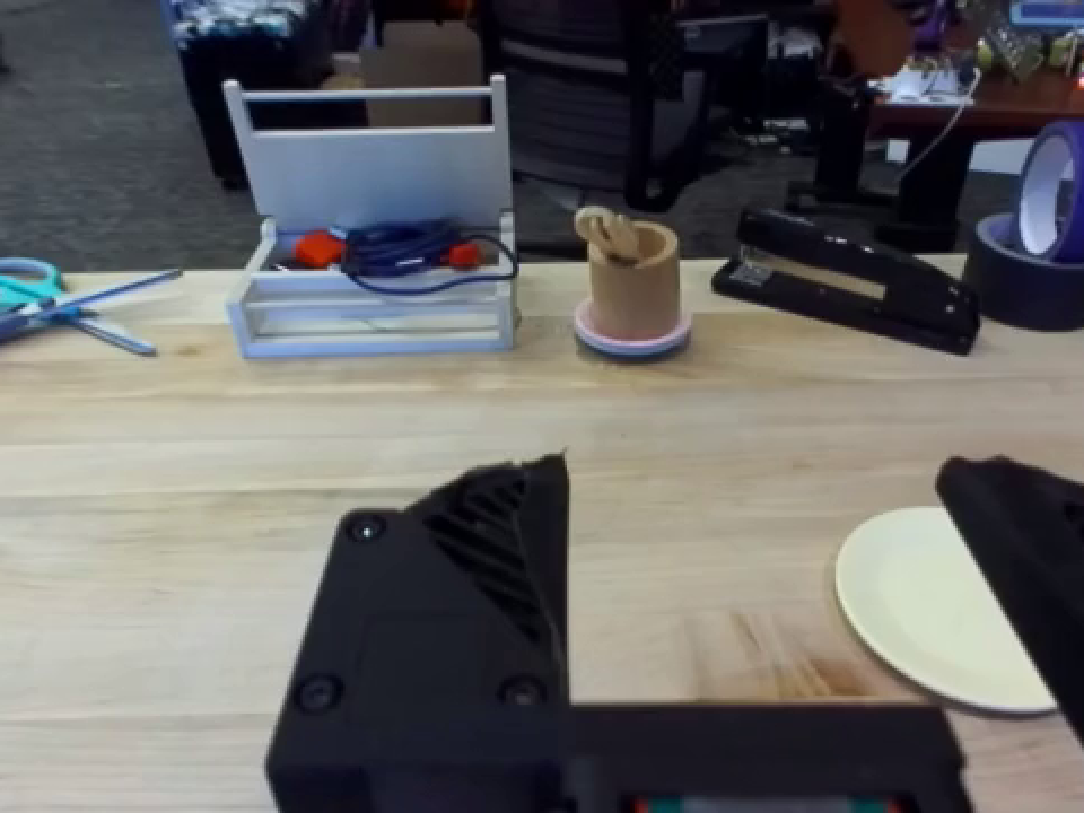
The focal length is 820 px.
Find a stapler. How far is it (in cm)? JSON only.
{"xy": [850, 276], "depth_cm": 56.2}
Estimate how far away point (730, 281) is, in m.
0.607
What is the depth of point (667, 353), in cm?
54.9
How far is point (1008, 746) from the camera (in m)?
0.318
